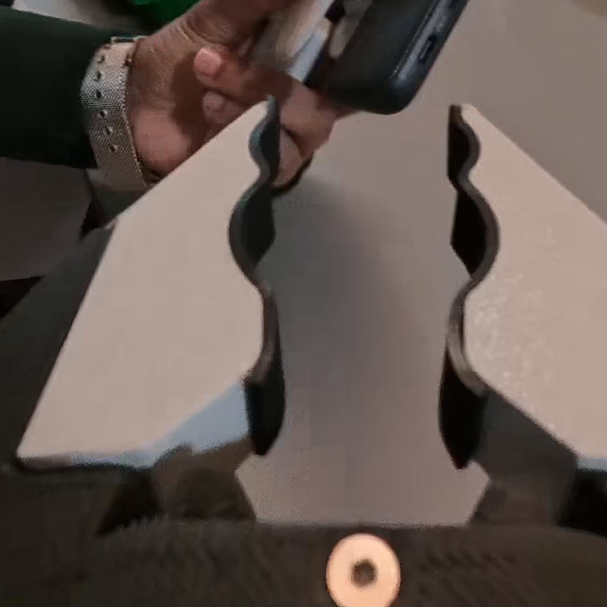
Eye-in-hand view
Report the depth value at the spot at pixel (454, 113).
Maybe 4.7 in.
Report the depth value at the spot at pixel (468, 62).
Maybe 16.3 in.
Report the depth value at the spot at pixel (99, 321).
Maybe 3.3 in.
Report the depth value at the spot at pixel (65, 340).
Maybe 3.2 in.
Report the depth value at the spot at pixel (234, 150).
Maybe 4.3 in.
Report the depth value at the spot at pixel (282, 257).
Maybe 11.7 in.
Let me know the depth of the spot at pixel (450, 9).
Looks like 5.9 in.
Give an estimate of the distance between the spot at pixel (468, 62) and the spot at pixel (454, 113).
Roughly 13.4 in in a straight line.
